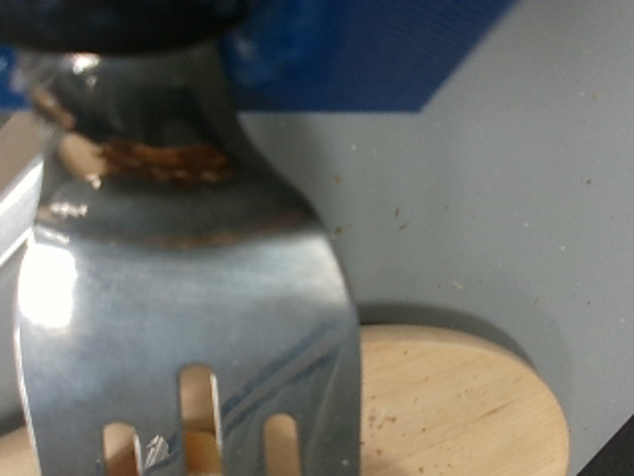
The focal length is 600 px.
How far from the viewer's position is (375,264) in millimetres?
145

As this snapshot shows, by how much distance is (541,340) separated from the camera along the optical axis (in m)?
0.172

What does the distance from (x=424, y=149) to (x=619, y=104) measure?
0.180 feet

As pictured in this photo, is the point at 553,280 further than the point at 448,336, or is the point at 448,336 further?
the point at 553,280

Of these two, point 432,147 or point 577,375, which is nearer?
point 432,147

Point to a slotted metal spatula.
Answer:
[189,298]

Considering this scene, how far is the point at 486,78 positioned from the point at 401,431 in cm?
8.3

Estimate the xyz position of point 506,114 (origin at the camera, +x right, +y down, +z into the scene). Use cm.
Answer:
(4.3, -2.9, 14.4)

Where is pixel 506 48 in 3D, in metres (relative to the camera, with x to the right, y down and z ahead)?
(0.041, -0.042, 0.139)

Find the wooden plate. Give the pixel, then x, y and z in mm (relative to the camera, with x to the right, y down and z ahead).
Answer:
(456, 407), at (31, 41, 144)

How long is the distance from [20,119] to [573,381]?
0.161 metres

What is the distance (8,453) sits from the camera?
11.5cm

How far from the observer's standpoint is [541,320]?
0.557 ft

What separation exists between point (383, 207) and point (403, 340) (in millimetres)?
31

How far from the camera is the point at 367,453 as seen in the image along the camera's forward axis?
13.9cm

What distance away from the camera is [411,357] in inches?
5.30

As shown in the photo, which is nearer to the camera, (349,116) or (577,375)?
(349,116)

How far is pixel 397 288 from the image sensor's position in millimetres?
149

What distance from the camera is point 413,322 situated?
0.505 ft
